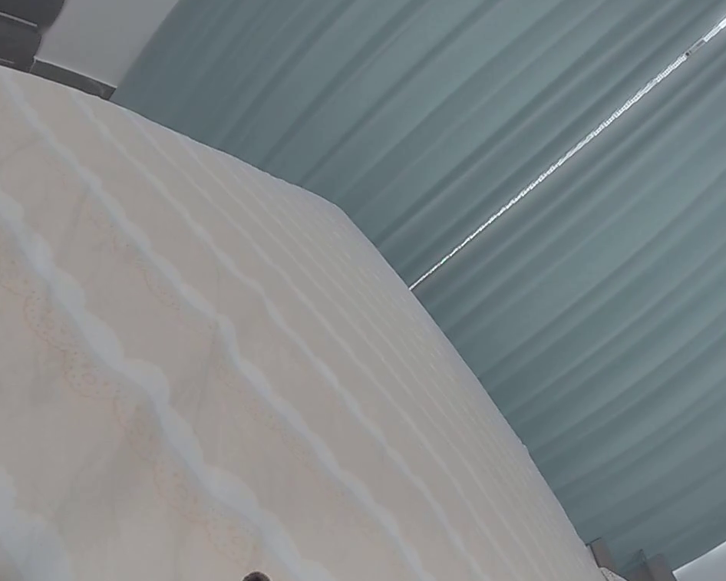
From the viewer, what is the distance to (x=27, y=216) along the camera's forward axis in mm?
153

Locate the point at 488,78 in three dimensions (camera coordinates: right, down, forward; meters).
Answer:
(0.473, -0.777, 1.445)

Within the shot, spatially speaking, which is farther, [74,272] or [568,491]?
[568,491]

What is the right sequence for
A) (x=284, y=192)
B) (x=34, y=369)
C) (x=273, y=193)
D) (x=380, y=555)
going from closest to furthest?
1. (x=34, y=369)
2. (x=380, y=555)
3. (x=273, y=193)
4. (x=284, y=192)

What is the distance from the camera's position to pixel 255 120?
5.348 feet

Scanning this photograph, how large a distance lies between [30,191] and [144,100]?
6.655 ft

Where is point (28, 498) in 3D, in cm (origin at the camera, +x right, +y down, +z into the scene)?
(-8.9, 5.2, 7.2)

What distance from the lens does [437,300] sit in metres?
1.484

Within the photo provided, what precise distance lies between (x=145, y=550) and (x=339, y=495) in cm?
12.3

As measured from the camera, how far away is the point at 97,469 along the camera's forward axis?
9.7cm

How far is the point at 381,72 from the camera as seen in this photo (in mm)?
1522

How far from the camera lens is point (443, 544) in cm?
25.6

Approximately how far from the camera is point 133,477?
0.347 feet

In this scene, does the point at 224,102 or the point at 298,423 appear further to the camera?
the point at 224,102

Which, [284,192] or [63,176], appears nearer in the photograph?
[63,176]

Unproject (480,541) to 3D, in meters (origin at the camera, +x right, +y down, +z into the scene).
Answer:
(0.121, 0.221, 0.322)

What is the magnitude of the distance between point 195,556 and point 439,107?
161.2 centimetres

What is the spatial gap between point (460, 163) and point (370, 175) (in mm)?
324

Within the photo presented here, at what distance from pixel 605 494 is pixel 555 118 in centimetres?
140.5

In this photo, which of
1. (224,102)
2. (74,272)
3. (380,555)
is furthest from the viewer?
(224,102)

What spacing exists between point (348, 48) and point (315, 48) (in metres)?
0.131

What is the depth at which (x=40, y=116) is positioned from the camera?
0.233 meters

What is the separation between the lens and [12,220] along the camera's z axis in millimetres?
143
